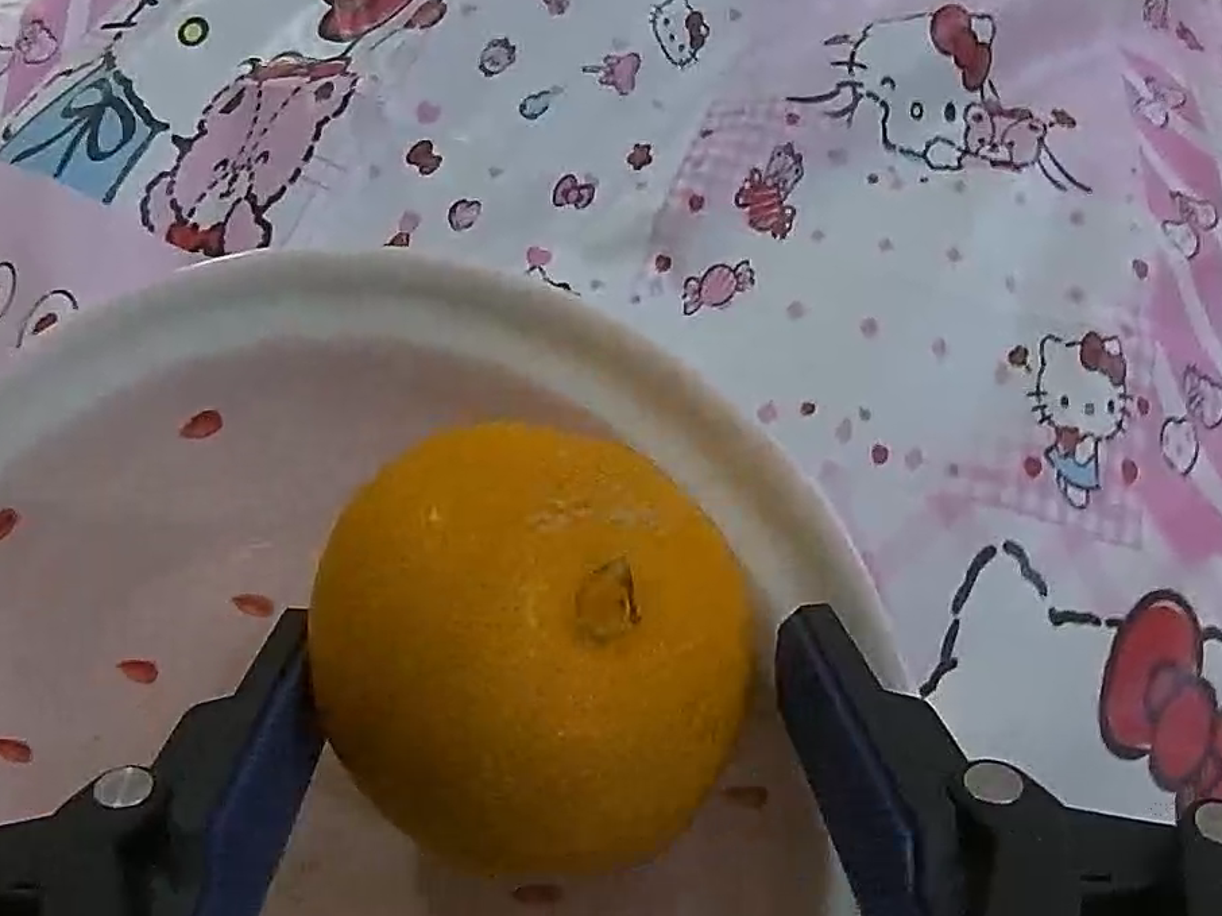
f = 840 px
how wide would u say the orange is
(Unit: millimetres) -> roughly 59mm
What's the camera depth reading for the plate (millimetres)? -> About 147mm.
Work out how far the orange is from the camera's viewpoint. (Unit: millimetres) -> It's about 91mm away.
